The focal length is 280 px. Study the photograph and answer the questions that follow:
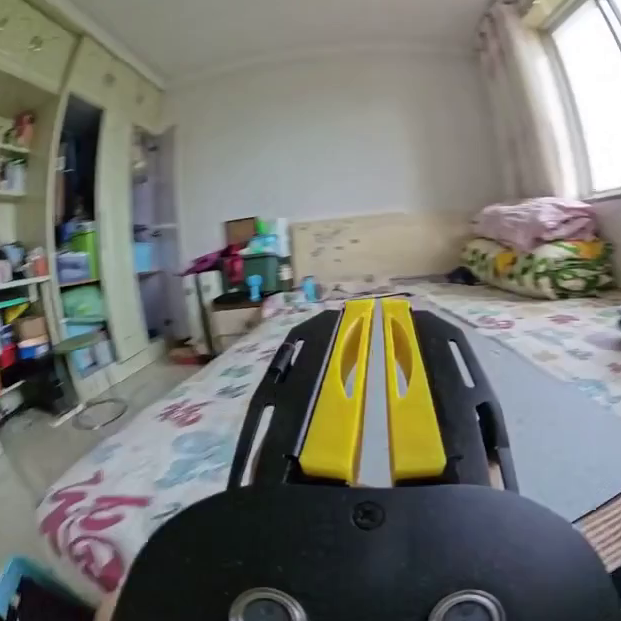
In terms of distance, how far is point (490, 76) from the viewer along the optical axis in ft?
6.068

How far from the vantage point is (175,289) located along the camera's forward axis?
125.08 inches

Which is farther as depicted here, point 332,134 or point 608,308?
point 332,134

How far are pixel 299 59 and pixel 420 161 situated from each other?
1.857 meters

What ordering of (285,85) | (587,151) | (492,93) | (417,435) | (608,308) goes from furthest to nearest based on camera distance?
(285,85)
(492,93)
(587,151)
(608,308)
(417,435)

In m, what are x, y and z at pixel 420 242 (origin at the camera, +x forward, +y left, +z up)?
(2.509, -1.036, 0.655)

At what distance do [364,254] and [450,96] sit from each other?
198.4 centimetres

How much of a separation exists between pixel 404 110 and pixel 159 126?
115.61 inches

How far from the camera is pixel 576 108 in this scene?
119.0 cm

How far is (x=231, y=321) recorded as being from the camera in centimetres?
255.0

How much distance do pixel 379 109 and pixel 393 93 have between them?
0.257 metres

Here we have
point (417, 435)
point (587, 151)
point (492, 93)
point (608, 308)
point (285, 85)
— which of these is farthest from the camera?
point (285, 85)

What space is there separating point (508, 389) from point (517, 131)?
8.129ft

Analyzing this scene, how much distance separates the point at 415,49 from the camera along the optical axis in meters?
2.153

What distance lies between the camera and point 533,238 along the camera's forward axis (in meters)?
1.274

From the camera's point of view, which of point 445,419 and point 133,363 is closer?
point 445,419

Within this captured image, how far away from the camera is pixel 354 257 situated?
8.696 feet

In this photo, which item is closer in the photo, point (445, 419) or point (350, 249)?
point (445, 419)

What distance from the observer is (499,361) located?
0.650 meters

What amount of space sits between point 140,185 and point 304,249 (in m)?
2.153

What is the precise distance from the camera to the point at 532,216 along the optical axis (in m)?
1.272

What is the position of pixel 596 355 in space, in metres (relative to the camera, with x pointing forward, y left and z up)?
(0.540, -0.827, -0.152)

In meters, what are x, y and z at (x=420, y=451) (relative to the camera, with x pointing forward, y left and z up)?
(0.061, -0.025, -0.035)
